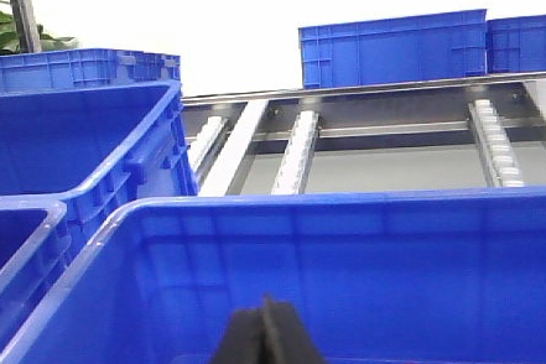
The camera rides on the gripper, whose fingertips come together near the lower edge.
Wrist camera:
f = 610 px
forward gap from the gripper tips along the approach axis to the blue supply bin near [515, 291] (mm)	313
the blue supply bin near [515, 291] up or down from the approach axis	down
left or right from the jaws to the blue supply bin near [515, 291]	right
